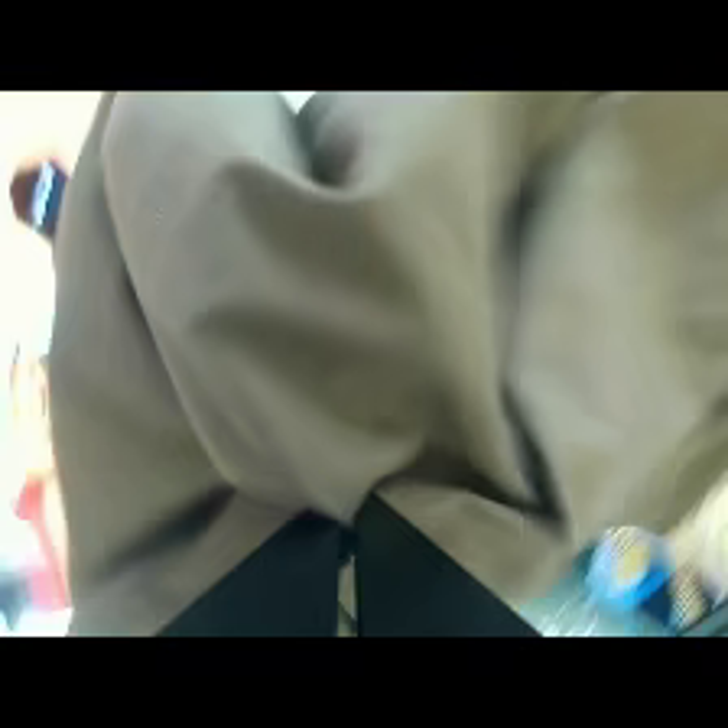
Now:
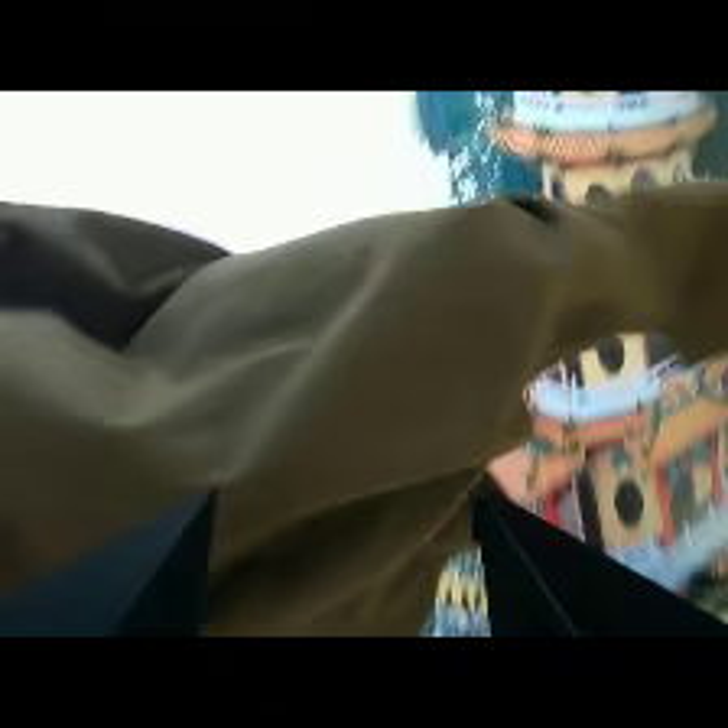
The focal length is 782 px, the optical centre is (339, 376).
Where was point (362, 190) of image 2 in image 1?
out of view
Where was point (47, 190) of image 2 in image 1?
out of view
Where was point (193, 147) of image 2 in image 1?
out of view
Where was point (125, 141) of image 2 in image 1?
out of view
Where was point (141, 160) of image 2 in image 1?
out of view
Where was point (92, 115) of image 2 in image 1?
out of view
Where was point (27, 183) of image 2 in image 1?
out of view
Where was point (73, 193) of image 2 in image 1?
out of view
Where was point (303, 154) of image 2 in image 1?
out of view
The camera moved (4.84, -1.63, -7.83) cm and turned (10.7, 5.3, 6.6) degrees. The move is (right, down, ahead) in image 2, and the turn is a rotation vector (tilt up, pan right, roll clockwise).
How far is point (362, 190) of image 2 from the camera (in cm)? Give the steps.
Same point in image 1: out of view, so can't triangulate
Depth ≈ 48.9 cm
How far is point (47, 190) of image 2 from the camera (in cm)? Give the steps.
Same point in image 1: out of view, so can't triangulate
Depth ≈ 38.3 cm
